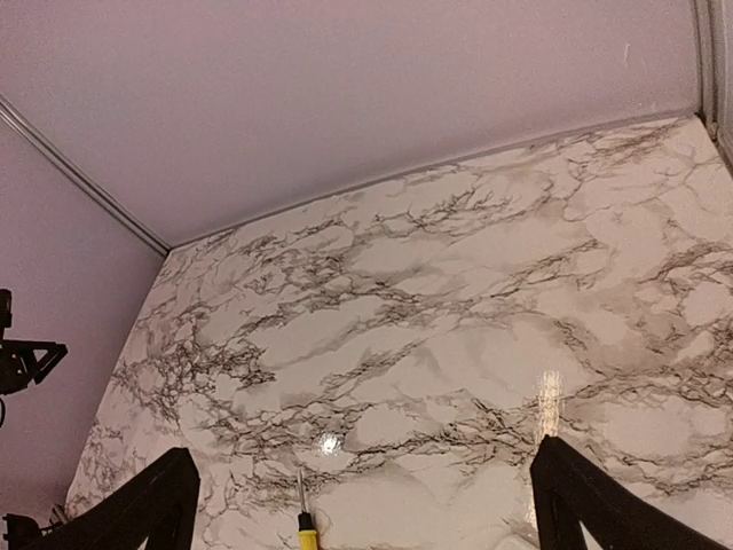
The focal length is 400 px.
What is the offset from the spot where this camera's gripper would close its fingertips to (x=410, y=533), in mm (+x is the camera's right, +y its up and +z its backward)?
(43, -173, -193)

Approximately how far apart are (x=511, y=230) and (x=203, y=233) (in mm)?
723

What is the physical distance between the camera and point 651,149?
0.361 metres

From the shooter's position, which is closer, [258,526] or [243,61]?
[258,526]

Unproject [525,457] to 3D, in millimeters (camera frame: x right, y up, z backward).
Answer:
(136, -151, -278)

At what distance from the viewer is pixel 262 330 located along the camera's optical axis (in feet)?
1.806

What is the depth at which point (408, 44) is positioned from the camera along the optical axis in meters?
0.432

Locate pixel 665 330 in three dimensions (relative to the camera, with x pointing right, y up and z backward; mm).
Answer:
(262, -50, -263)

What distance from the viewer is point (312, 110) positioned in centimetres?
55.3

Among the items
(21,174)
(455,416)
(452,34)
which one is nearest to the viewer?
(455,416)

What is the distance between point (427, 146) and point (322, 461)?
445 mm

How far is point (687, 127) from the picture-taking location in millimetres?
342

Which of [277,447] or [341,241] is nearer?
[277,447]

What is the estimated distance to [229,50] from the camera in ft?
1.594

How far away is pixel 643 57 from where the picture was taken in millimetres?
343

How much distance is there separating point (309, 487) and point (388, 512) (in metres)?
0.096

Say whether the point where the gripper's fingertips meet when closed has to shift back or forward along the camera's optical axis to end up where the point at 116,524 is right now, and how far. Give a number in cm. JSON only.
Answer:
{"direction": "back", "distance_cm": 3.7}

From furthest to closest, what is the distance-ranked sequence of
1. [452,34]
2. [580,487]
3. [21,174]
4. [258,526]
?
[21,174], [452,34], [258,526], [580,487]

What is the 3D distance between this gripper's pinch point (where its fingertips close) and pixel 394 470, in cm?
27.4

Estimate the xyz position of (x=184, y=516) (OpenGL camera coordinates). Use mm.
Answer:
(-46, -64, -84)

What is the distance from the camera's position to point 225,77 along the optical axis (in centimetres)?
52.6

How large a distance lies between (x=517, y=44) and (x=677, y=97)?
0.231m

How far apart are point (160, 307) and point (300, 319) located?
44.5 cm

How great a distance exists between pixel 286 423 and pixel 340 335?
0.123 metres

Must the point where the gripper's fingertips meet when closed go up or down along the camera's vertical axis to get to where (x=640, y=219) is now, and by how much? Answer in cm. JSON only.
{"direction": "up", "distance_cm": 10.5}

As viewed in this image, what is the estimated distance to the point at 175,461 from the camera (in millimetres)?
84

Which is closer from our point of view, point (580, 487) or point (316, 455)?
point (580, 487)
